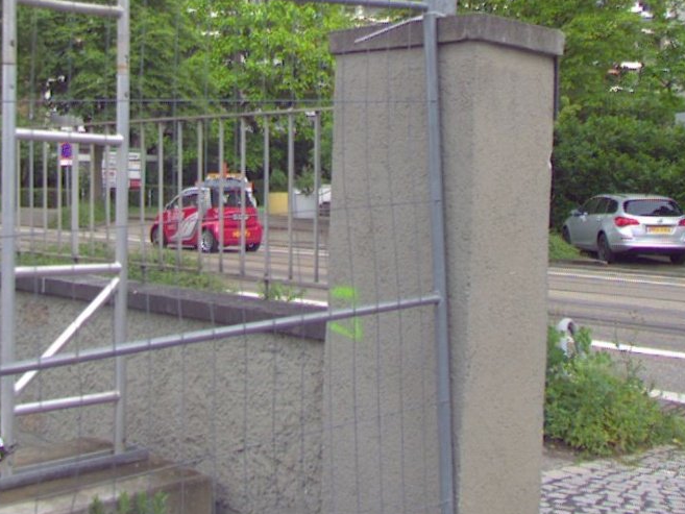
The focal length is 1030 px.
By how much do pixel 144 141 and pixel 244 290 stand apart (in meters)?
0.89

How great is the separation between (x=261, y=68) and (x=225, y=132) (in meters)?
43.9

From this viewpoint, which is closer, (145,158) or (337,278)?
(337,278)

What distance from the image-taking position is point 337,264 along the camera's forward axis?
3.59 metres

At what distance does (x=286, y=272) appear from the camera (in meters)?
4.12

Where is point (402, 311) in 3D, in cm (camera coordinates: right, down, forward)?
(70, 64, 1330)

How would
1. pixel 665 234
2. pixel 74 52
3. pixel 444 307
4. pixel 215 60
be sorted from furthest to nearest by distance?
pixel 215 60
pixel 74 52
pixel 665 234
pixel 444 307

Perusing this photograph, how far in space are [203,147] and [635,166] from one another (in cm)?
2704

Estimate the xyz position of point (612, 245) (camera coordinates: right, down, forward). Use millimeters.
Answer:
(5722, -289, 23630)

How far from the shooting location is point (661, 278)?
63.5 ft

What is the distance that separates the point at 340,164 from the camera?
11.7 ft

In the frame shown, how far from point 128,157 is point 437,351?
19.5 feet

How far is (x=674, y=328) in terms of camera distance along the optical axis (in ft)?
40.5

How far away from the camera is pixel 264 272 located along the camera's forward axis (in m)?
4.24

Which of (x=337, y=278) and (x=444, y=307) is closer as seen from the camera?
(x=337, y=278)

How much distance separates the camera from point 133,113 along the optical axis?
4062 mm

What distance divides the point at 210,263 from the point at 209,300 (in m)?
0.37

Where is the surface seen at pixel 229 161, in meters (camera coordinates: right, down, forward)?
(-0.47, -0.38, 4.20)

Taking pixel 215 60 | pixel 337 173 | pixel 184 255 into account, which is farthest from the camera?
pixel 215 60

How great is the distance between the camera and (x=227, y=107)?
425 centimetres

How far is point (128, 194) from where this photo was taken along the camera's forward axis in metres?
4.05

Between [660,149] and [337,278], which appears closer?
[337,278]

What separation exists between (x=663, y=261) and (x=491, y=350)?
1732 centimetres
